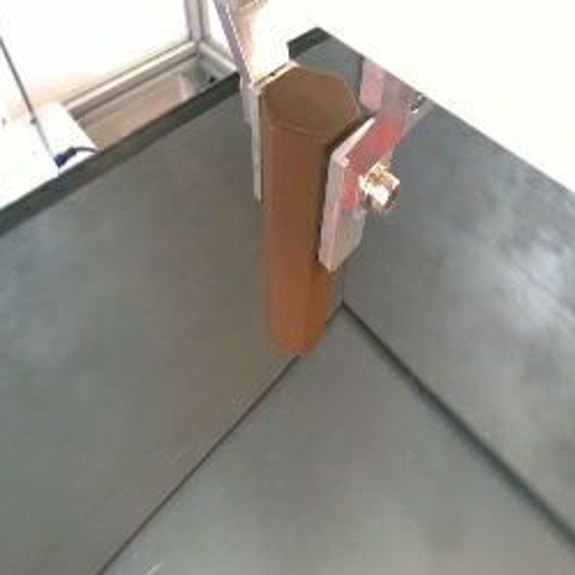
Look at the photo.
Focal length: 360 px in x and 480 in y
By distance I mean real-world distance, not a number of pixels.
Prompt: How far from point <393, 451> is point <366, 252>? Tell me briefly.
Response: Straight-line distance, point <366, 252> to point <393, 451>: 0.161 meters.

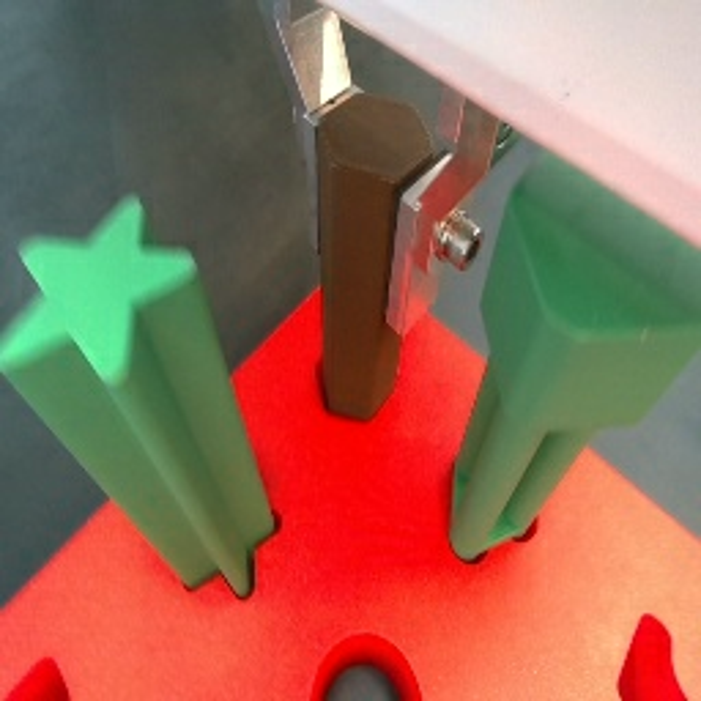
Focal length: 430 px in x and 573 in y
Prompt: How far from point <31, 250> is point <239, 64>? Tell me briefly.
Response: Straight-line distance, point <239, 64> to point <31, 250>: 0.171 meters.

